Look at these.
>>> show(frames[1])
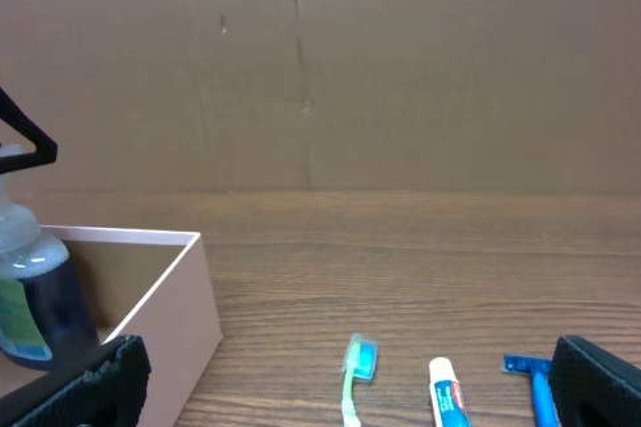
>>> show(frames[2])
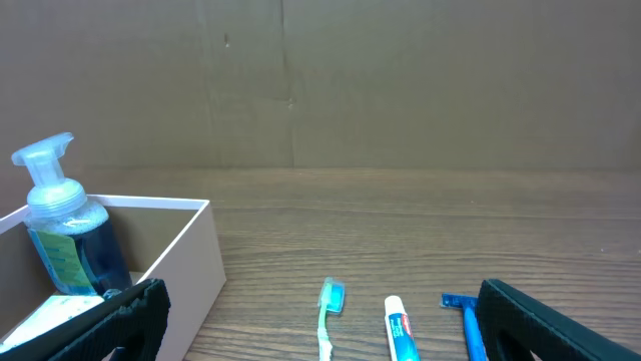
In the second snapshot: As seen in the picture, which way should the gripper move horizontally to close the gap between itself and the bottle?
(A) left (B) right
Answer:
(A)
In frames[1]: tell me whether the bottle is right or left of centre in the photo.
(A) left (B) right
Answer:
(A)
